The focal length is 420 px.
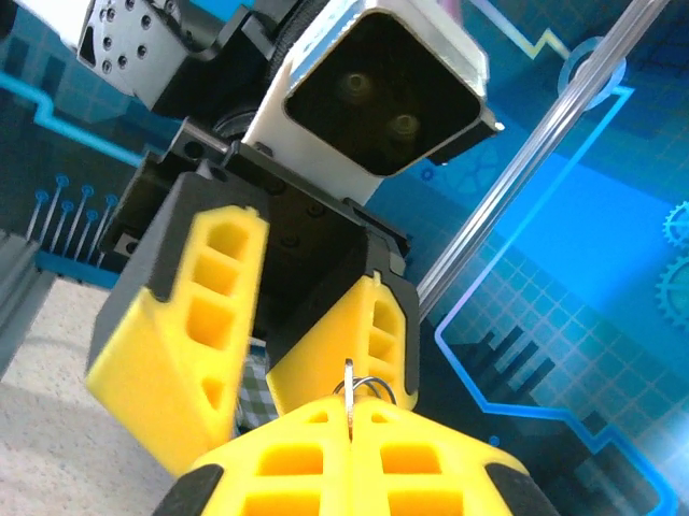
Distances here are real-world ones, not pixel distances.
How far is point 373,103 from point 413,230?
78.9cm

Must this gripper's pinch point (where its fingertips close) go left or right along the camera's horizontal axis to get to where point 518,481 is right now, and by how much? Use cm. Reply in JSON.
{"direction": "right", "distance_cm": 2.3}

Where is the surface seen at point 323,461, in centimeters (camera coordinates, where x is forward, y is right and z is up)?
(6.9, -0.4, -3.3)

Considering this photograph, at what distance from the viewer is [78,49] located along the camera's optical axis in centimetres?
22.5

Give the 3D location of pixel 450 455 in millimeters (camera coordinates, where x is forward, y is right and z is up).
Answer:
(66, 17, -31)

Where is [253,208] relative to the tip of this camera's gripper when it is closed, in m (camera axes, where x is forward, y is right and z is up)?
(0.028, -0.028, 0.050)

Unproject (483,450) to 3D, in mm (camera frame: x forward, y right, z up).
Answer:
(67, 22, -30)

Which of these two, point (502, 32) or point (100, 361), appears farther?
point (502, 32)

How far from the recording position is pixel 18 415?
454 mm

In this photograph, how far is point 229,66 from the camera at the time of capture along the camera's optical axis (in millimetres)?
206

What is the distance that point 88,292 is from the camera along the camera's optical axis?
0.667 metres

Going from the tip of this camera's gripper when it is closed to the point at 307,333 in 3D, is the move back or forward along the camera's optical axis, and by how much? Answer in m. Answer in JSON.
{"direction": "forward", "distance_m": 0.057}

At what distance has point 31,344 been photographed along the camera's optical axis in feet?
1.752

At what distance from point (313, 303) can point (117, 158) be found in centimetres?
63.7

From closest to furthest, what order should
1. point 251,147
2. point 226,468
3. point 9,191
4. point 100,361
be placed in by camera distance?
point 226,468, point 100,361, point 251,147, point 9,191

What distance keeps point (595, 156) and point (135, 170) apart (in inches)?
31.59

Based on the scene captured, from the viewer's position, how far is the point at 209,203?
10.9 cm

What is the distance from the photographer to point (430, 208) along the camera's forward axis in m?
0.875

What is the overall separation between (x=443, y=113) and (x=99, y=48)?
0.195m

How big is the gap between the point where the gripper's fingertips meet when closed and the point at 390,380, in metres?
0.034

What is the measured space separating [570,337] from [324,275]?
659mm

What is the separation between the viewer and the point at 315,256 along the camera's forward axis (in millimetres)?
153

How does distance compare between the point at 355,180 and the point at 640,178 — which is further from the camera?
the point at 640,178

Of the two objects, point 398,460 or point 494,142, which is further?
point 494,142

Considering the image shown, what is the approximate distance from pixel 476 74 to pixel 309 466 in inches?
4.05

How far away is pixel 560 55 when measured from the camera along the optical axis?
778mm

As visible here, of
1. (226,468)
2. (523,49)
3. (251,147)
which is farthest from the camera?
(523,49)
